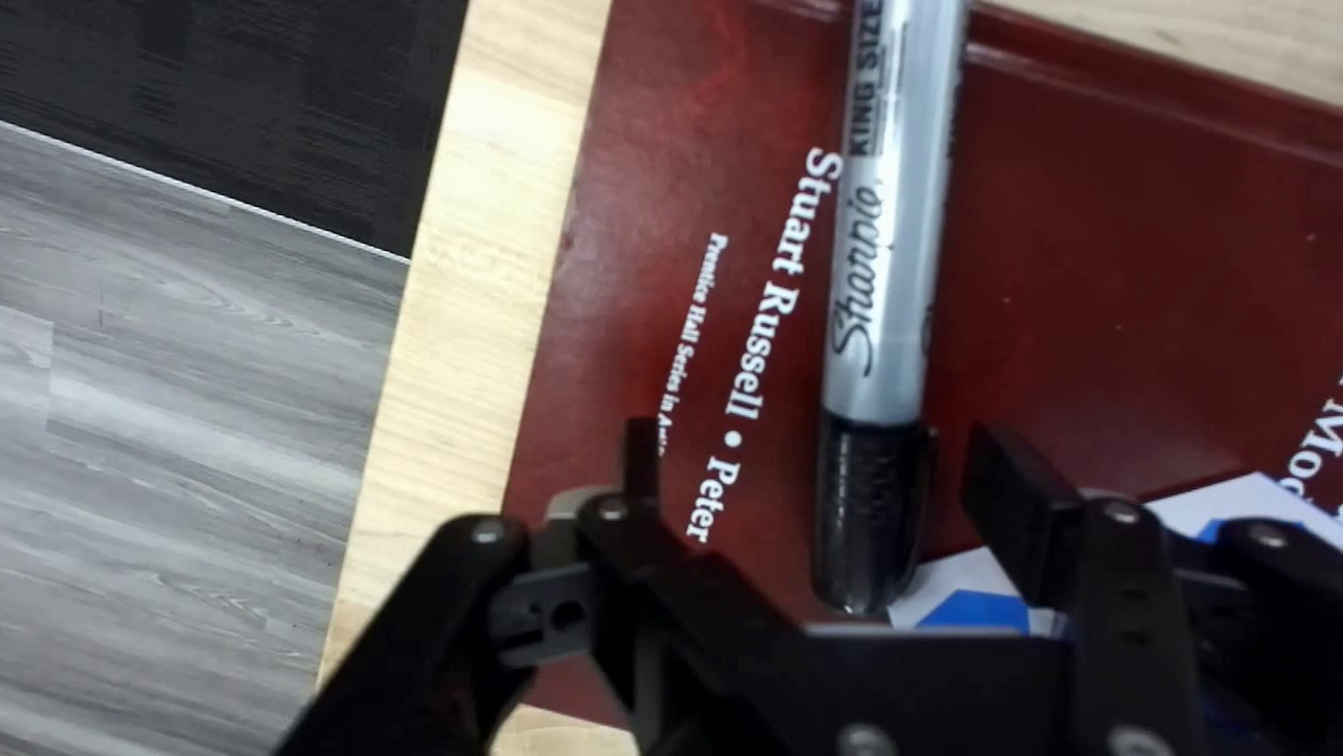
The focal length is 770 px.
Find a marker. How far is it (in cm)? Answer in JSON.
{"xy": [874, 465], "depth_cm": 16.1}
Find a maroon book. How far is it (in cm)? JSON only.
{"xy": [1139, 318], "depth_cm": 17.0}
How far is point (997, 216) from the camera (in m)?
0.166
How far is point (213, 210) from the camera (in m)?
1.092
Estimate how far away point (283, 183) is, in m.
1.072
